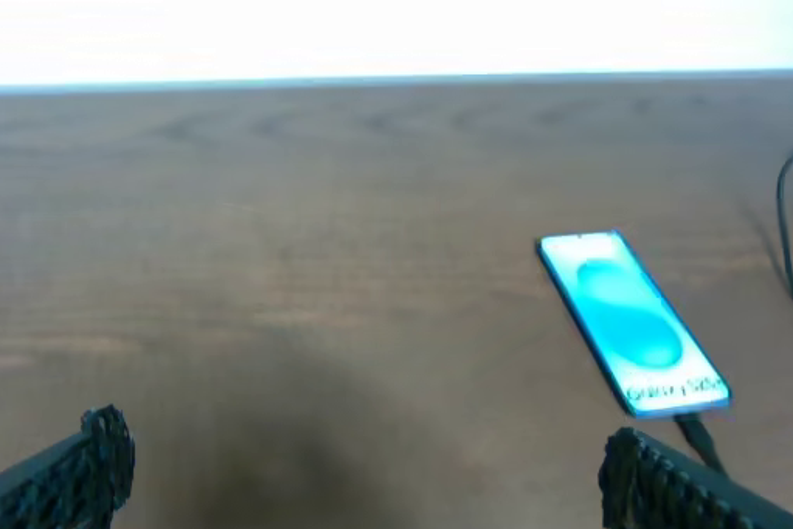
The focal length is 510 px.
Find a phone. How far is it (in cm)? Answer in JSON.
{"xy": [664, 379], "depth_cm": 32.5}
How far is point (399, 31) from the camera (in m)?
0.555
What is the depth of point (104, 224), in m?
0.388
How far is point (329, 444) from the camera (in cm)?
28.5
